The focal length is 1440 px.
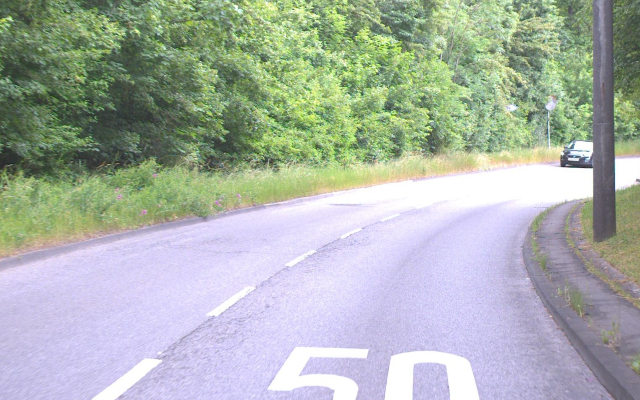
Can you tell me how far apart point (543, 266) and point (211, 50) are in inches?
592

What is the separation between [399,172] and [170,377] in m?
42.5

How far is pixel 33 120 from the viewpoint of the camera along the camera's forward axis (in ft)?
79.5

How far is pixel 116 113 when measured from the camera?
27.9 metres

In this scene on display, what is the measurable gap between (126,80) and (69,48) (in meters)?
4.11

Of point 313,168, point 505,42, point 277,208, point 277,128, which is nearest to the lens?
point 277,208

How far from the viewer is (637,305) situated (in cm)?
1436

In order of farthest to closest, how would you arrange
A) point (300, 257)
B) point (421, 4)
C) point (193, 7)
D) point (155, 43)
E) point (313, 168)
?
point (421, 4) → point (313, 168) → point (193, 7) → point (155, 43) → point (300, 257)

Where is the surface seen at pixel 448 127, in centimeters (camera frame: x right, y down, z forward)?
(556, -310, 6211)

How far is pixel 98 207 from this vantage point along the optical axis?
77.2ft

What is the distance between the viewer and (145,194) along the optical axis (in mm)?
28537

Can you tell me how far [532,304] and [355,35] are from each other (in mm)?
38007

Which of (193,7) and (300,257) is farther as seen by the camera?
(193,7)

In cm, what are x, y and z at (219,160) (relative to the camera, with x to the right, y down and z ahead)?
(-255, -100, 3631)

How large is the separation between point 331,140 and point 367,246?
19937 mm

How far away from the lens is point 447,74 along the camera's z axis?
202 ft

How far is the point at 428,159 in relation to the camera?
56.9 meters

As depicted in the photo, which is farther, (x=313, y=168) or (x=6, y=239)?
(x=313, y=168)

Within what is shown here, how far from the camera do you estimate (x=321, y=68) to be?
49.8 m

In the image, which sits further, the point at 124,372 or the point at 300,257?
the point at 300,257

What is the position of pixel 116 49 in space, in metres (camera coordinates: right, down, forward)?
(-3.57, -2.63, 25.29)

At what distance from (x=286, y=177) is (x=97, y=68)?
15.7 metres

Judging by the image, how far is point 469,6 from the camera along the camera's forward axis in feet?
231
